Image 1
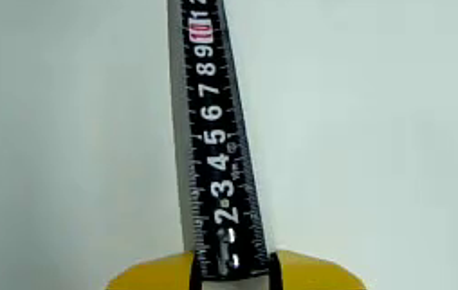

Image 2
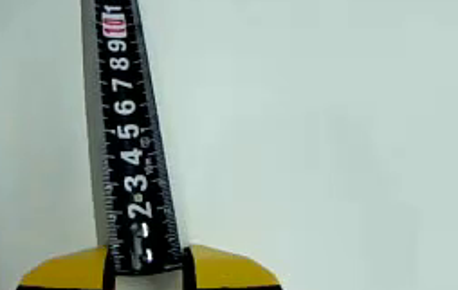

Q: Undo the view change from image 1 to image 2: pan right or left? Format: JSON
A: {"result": "left"}
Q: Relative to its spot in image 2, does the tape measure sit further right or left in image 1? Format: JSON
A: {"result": "right"}
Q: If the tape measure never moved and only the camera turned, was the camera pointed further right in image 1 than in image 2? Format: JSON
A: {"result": "no"}
